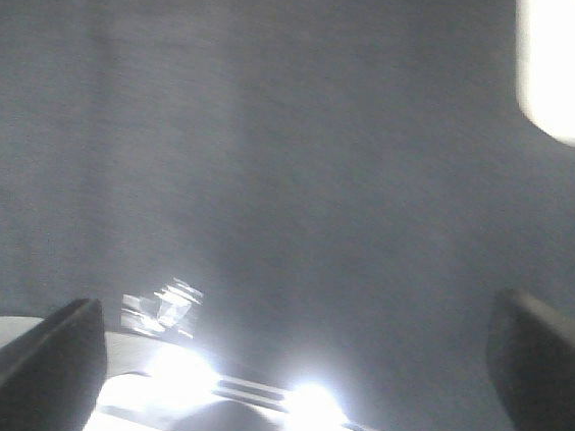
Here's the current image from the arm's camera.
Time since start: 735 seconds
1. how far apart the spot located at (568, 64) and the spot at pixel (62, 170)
434 millimeters
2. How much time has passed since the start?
735 seconds
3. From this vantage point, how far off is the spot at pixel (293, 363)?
406 millimeters
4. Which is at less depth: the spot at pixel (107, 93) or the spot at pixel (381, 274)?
the spot at pixel (381, 274)
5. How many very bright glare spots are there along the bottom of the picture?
There are two very bright glare spots.
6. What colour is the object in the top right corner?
White
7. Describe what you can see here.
A dark, flat surface fills most of the view, with a shiny curved object at the bottom, a white object at the top right, and blurry dark gripper tips in the lower corners.
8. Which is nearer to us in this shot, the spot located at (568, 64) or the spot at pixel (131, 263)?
the spot located at (568, 64)
